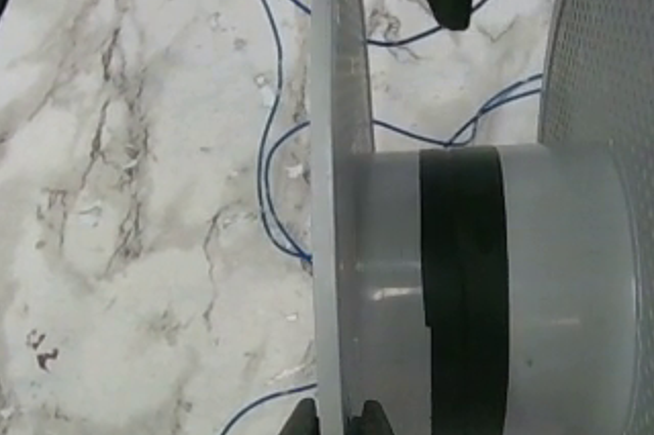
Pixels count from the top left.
Keeping the grey spool at (632,346) fixed, does the gripper need to slide rightward to come in line with it? (yes/no)
=> Yes.
Which direction should the gripper move sideways to line up with the white perforated spool at (642,76)?
=> Right.
Would moving the gripper ahead by 10 millimetres leave its fingertips short of the grey spool at (632,346)? (yes/no)
=> Yes.
With a forward move of 140 millimetres, do the fingertips end up short of where they'd be level with the white perforated spool at (642,76)? (yes/no)
=> No.
